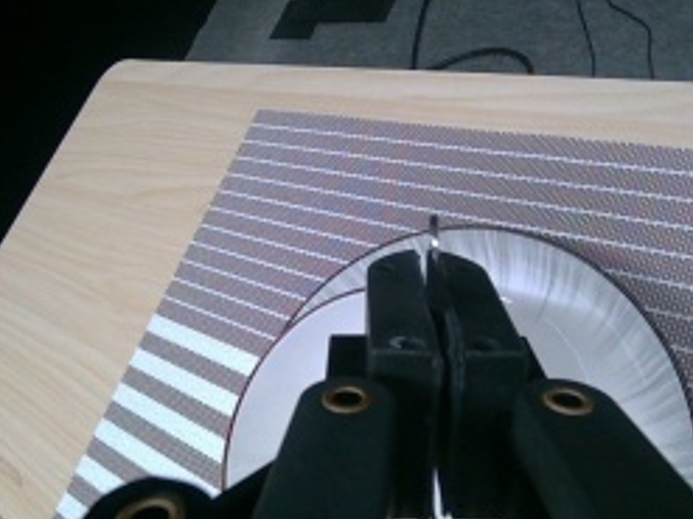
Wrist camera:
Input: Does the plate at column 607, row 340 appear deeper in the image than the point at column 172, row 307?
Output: nope
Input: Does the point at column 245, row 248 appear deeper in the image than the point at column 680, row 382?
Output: yep
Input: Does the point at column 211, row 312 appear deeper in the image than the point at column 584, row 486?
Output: yep
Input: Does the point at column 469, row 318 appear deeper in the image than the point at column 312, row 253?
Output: nope
